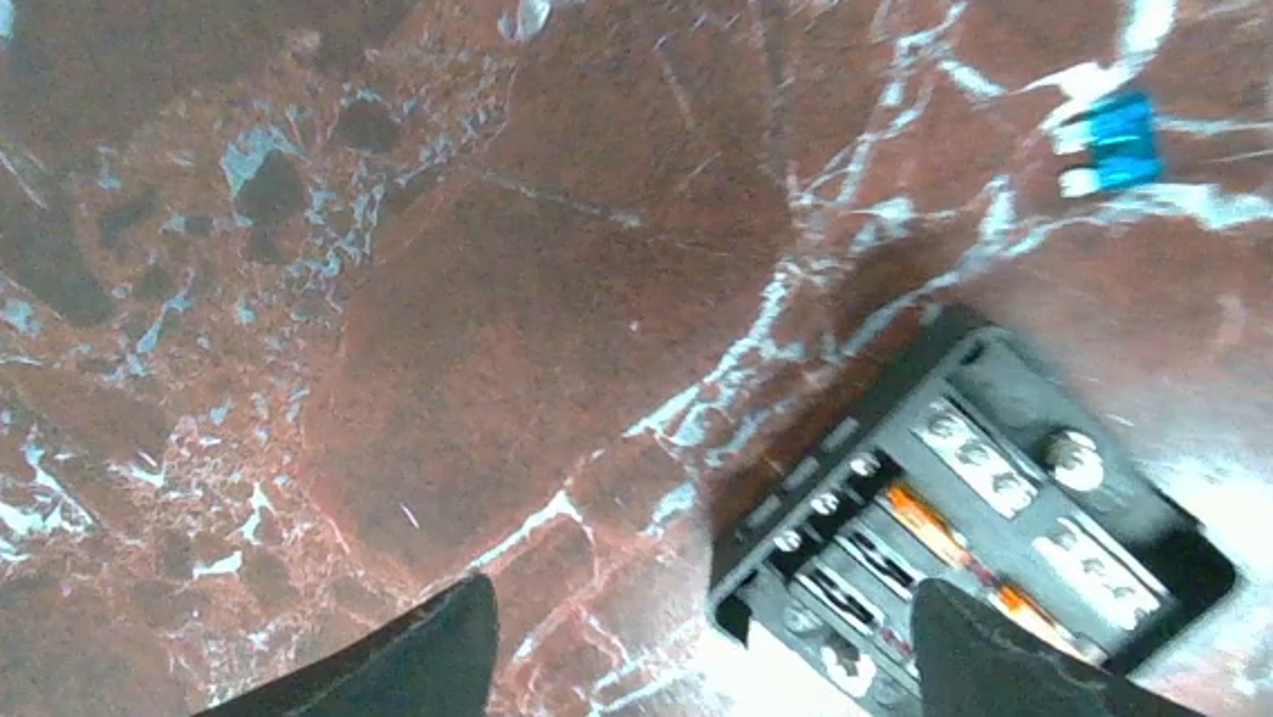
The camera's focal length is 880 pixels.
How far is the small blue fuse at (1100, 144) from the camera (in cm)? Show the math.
Physical size ≈ 1.9 cm
Edge pixels: (1059, 153), (1152, 134)
Size in pixels = √((1152 − 1059)² + (153 − 134)²) = 95 px
Depth = focal length × physical size / size in pixels = 880 × 1.9 / 95 = 17.6 cm
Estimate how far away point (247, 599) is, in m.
0.229
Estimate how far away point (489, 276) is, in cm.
19.9
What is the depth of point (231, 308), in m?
0.203
